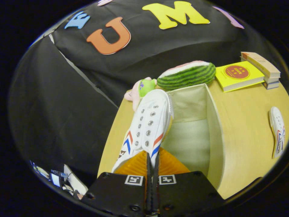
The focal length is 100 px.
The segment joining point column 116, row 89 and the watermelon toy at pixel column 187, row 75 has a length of sixty-two centimetres.
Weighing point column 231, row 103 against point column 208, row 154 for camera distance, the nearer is point column 208, row 154.
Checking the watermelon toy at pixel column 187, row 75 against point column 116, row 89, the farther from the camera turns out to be point column 116, row 89.
